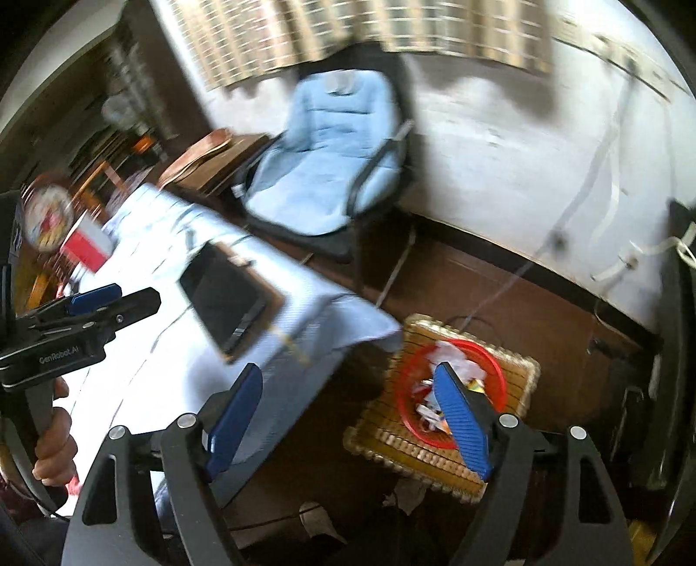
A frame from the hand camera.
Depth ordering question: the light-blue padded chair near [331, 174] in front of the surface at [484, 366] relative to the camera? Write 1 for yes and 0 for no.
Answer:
0
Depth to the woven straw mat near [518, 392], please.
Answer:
57.6cm
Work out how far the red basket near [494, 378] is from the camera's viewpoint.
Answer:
45.1cm
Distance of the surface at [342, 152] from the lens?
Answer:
88.3cm
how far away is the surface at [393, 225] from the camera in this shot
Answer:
131.9cm
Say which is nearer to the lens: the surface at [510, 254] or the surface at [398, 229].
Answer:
the surface at [510, 254]
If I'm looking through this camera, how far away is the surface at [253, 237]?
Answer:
33.6cm
